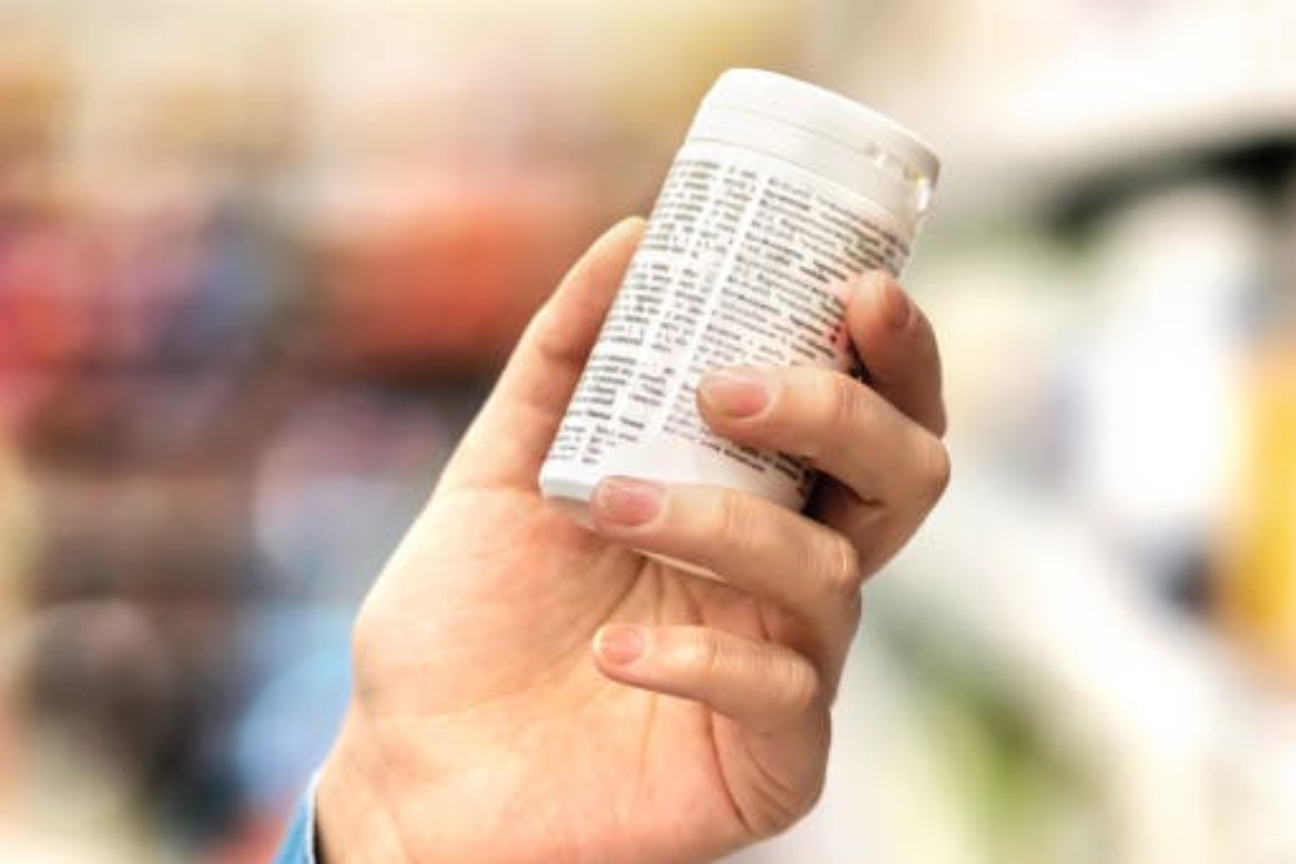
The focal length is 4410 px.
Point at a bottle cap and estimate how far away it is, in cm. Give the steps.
Pixel: (824, 120)
Opposite edges: (720, 77), (941, 163)
Span in pixels = sqrt((941 - 720)^2 + (163 - 77)^2) = 237 px
True span ≈ 4.9 cm
Depth = focal length * true span / span in pixels = 4410 * 4.9 / 237 = 91.2 cm
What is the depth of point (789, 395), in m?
0.90
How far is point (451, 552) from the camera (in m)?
1.02
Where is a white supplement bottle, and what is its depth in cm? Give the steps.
Pixel: (740, 278)
Opposite edges: (580, 506), (855, 102)
Span in pixels = sqrt((855 - 580)^2 + (506 - 102)^2) = 489 px
True span ≈ 10.1 cm
Depth = focal length * true span / span in pixels = 4410 * 10.1 / 489 = 91.1 cm
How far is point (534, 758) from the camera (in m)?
1.03
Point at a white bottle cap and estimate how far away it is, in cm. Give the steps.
Pixel: (822, 135)
Opposite edges: (702, 95), (933, 179)
Span in pixels = sqrt((933 - 702)^2 + (179 - 95)^2) = 246 px
True span ≈ 5.1 cm
Depth = focal length * true span / span in pixels = 4410 * 5.1 / 246 = 91.4 cm
